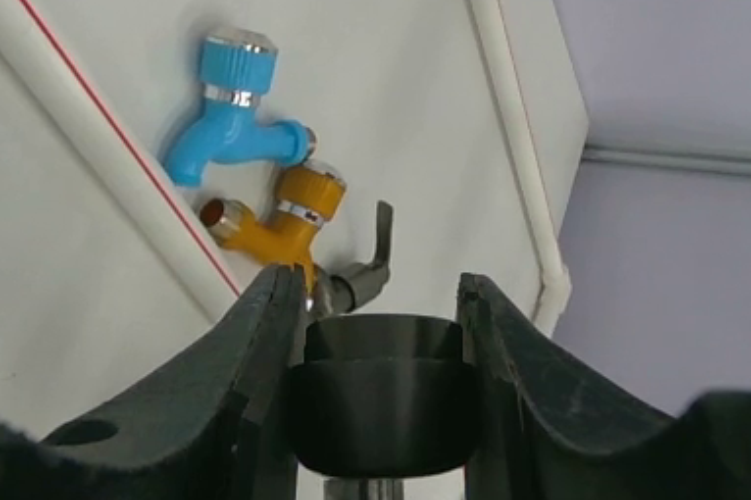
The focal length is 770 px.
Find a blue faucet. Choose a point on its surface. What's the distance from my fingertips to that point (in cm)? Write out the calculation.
Where the fingertips would meet: at (380, 289), depth ≈ 14.9 cm
Blue faucet: at (236, 57), depth ≈ 38.8 cm
Forward = object depth - fingertip depth = 38.8 - 14.9 = 23.9 cm
Right of the fingertips ≈ -7.8 cm
Down from the fingertips ≈ -8.7 cm
Straight-line distance = √(forward² + right² + down²) = √(23.9² + (-7.8)² + (-8.7)²) = 26.6 cm
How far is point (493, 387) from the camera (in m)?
0.094
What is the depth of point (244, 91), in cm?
39.6
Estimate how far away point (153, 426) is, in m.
0.077
